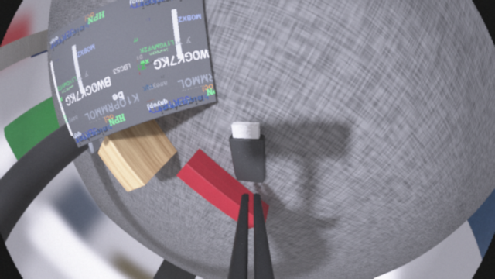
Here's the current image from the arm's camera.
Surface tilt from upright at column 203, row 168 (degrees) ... 0°
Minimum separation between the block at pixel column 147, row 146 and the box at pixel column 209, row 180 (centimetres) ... 1.5 cm
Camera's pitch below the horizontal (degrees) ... 56°
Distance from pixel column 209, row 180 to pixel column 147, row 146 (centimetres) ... 6.3 cm
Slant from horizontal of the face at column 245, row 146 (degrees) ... 0°
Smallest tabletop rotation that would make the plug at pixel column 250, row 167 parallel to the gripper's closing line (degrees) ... 86°
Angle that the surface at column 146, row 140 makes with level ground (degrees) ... 90°
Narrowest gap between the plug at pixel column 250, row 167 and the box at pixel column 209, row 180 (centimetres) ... 0.9 cm
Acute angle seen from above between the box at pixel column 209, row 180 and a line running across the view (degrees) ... 42°
